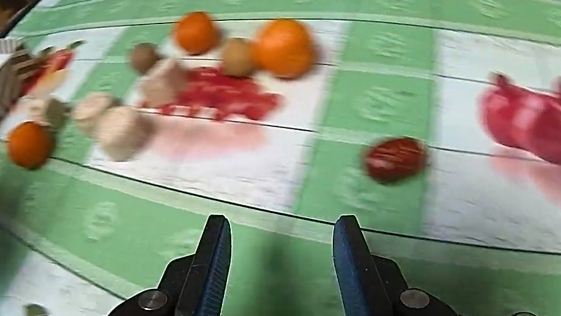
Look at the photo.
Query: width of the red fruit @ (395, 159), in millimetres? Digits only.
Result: 19
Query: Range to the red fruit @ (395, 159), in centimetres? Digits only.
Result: 15.2
